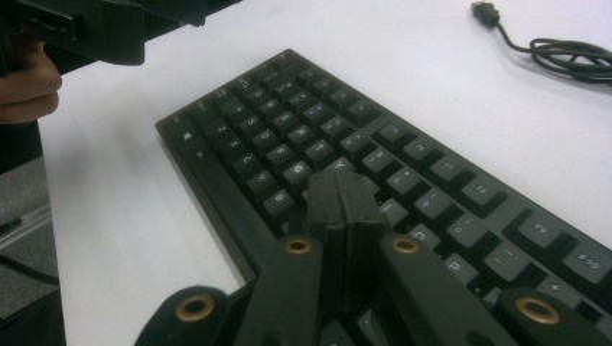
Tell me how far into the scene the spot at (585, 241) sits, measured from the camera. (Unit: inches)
5.0 in.
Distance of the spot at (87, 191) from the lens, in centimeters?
22.4 cm.
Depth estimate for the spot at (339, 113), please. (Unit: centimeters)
20.6 cm.
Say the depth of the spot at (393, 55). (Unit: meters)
0.270 m.
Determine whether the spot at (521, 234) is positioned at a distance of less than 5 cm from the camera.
No.
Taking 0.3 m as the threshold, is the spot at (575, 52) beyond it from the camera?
No.
